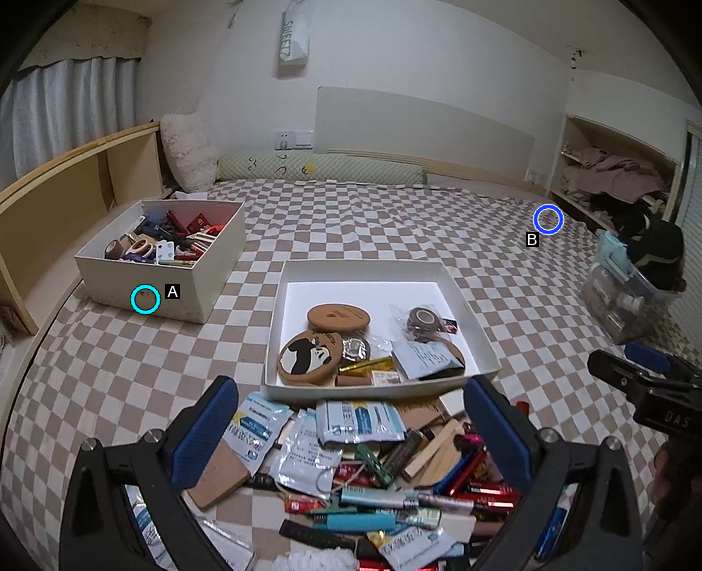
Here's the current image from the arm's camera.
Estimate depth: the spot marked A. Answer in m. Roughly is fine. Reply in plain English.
The scene depth at the spot marked A is 0.37 meters.
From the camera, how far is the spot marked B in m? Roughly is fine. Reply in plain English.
Along the camera's viewing axis, the spot marked B is 0.96 meters out.
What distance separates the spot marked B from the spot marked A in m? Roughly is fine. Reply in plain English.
The Euclidean distance from the spot marked B to the spot marked A measures 1.47 meters.
